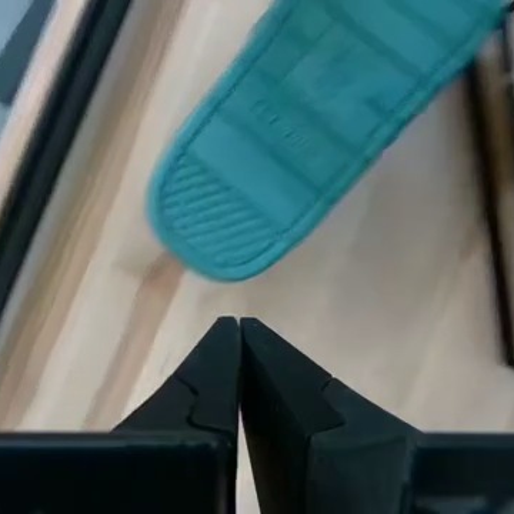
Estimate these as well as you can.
> how far is the teal slide seen at 344,64 off the gripper centerline, left or right?
A: 2.3 inches left B: 2.3 inches right
B: 2.3 inches right
> Would the hand remain short of the teal slide seen at 344,64 following a 3 inches forward move along its axis?
A: No B: Yes
B: Yes
